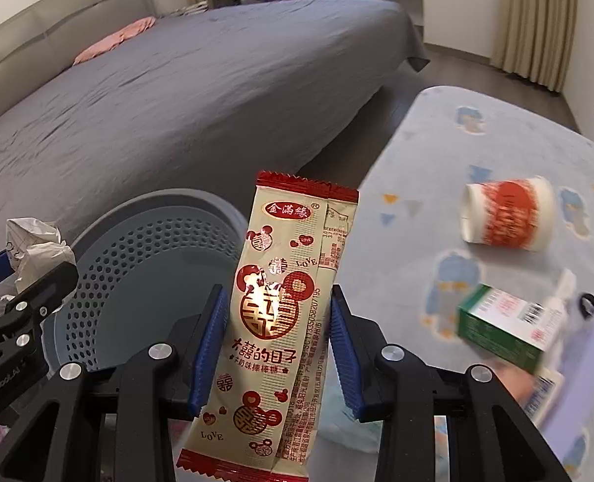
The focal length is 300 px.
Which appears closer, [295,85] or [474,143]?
[474,143]

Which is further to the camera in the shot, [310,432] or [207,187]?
[207,187]

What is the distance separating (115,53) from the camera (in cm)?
119.6

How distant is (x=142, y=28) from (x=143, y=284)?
2098mm

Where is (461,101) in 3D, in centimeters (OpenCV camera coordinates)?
(28.4, -23.1, 41.9)

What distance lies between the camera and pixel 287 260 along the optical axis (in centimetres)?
11.7

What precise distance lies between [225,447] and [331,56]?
2.623 ft

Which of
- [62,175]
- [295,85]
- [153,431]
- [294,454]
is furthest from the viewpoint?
[295,85]

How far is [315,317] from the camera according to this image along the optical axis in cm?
10.8

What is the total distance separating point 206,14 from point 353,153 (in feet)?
4.029

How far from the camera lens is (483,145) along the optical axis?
0.344 meters

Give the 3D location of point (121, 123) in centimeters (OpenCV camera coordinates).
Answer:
(-32.6, -21.8, 46.5)

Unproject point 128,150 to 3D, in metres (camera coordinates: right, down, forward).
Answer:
(-0.263, -0.140, 0.407)

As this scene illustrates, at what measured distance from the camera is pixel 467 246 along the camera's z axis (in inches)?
10.10

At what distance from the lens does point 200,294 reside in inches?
18.08

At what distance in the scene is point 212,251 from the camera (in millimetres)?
383

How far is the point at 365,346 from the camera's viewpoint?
3.29 inches

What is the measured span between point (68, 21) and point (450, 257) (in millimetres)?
2544

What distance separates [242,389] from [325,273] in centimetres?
5.3

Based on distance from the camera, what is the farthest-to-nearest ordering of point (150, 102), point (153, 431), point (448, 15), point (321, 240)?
point (448, 15) → point (150, 102) → point (321, 240) → point (153, 431)

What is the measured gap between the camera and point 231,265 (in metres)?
0.379

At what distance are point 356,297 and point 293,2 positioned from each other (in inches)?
56.15

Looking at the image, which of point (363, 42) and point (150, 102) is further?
point (363, 42)
